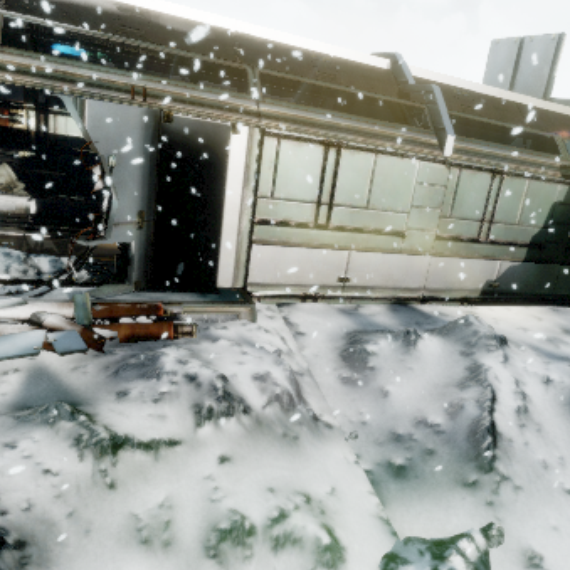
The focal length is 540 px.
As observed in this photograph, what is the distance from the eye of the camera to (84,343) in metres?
6.93

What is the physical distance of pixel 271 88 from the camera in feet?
49.2

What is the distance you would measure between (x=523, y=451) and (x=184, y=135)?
661cm

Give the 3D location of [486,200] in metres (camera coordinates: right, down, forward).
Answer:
(4.07, -1.69, 10.34)

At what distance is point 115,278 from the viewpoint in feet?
29.6

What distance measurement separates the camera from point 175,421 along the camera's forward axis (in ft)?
19.2

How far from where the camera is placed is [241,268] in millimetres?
9431

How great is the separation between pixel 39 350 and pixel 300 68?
7200mm

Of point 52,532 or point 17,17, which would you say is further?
point 17,17

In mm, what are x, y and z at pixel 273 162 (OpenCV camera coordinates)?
(-127, -1967, 8846)

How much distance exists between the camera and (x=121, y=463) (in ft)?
17.4

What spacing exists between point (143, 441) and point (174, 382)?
801mm

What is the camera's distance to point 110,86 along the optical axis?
27.2ft

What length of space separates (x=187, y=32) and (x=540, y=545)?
990 cm

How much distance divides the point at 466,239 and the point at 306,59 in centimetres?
485

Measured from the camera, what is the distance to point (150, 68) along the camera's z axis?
14799 millimetres

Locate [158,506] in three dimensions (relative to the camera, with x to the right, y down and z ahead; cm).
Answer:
(-111, 203, 509)

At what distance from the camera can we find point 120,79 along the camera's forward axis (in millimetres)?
8389

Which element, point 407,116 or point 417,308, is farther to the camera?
point 407,116

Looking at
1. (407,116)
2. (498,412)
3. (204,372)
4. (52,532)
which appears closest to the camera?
(52,532)

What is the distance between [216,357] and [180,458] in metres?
1.56

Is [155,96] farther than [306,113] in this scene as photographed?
No

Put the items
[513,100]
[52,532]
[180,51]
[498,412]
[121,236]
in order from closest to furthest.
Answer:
[52,532]
[498,412]
[121,236]
[180,51]
[513,100]
